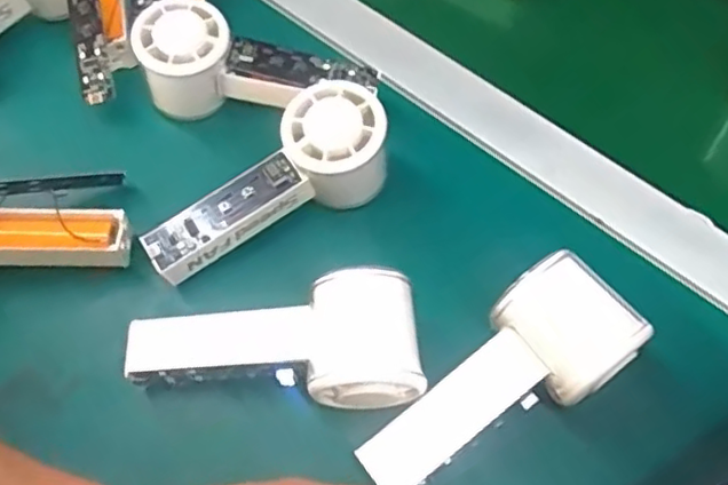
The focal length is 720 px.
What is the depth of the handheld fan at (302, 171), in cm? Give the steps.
Edges: (171, 284), (377, 97)
True size ≈ 15.9 cm
Size in the image = √((377 - 171)² + (284 - 97)²) = 278 px
Depth = focal length · true size / size in the image = 720 · 15.9 / 278 = 41.2 cm
